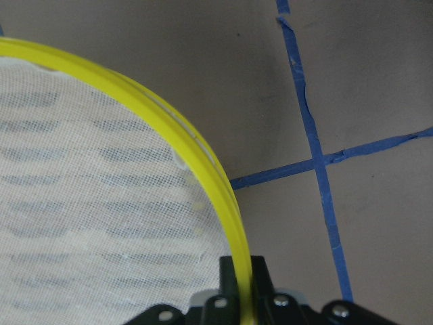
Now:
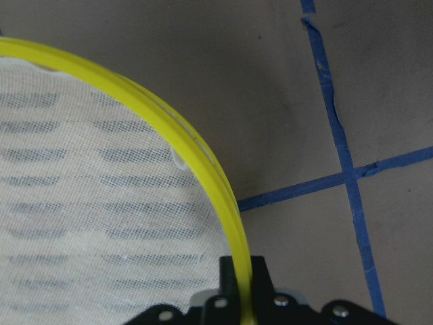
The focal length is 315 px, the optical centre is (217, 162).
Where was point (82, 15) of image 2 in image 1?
[76, 11]
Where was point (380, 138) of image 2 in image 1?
[347, 128]
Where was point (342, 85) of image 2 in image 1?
[313, 80]
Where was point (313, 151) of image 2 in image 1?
[286, 139]
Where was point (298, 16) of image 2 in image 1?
[274, 16]
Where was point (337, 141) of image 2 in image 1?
[308, 131]
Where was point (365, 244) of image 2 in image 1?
[332, 224]
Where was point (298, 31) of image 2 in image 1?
[274, 30]
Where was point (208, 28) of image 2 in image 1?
[191, 25]
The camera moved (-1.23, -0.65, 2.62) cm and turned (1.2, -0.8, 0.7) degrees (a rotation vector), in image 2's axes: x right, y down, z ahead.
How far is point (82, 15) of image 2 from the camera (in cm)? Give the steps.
Match in image 1: (76, 11)
Lens distortion: small
With the camera's turn undone = (76, 11) rotated by (-1.2, 0.8, -0.7) degrees = (81, 22)
Parallax in y = 22 - 15 = 7 px, too small to triangulate
Estimated depth ~ 24.4 cm
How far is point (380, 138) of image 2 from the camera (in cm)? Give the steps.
Match in image 1: (347, 128)
Lens distortion: small
With the camera's turn undone = (347, 128) rotated by (-1.2, 0.8, -0.7) degrees = (352, 133)
Parallax in x = 352 - 380 = -28 px
Pixels from centre = 352 - 217 = 135 px
Depth = (focal length * move right - pixels from centre * move ahead) / parallax = (315 * (-1.23) - 135 * 2.62) / (-28) = (-387.45 - 353.7) / (-28) = -741.15 / (-28) = 26.5 cm
